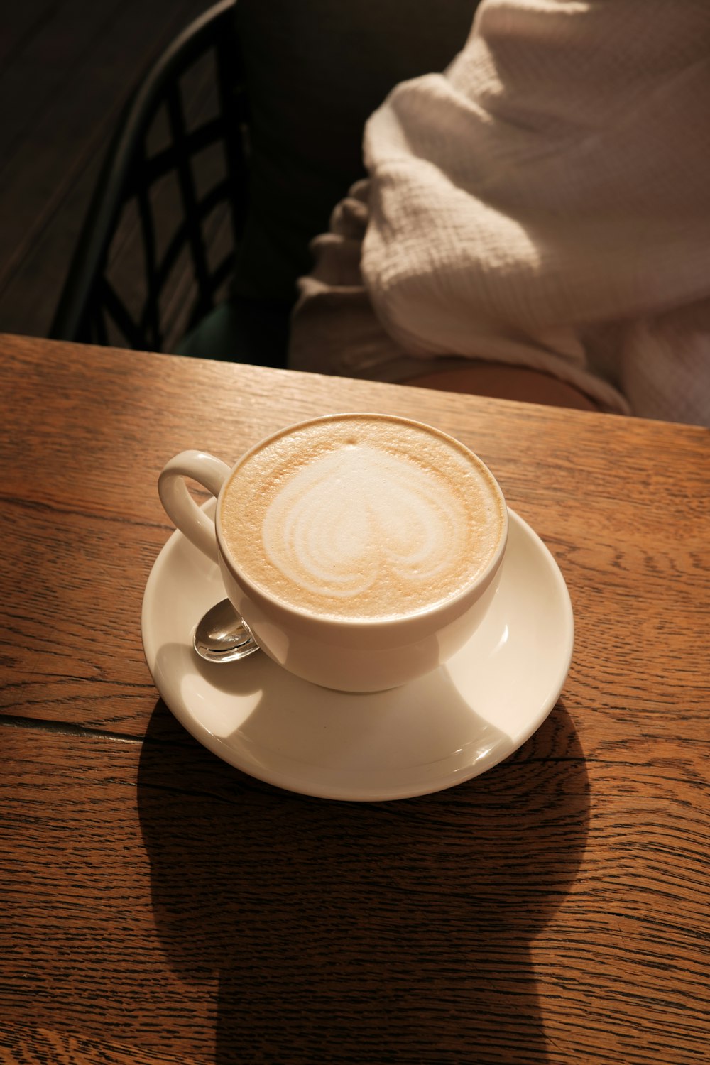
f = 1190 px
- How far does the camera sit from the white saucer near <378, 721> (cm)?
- 41.3 centimeters.
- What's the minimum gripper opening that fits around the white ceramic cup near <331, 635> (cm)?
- 9.1 centimeters.
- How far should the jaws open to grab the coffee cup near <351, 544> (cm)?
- 9.4 centimeters.
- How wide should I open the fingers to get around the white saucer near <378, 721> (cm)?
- 14.1 centimeters.
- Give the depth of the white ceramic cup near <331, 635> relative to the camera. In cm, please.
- 38.0 centimeters.
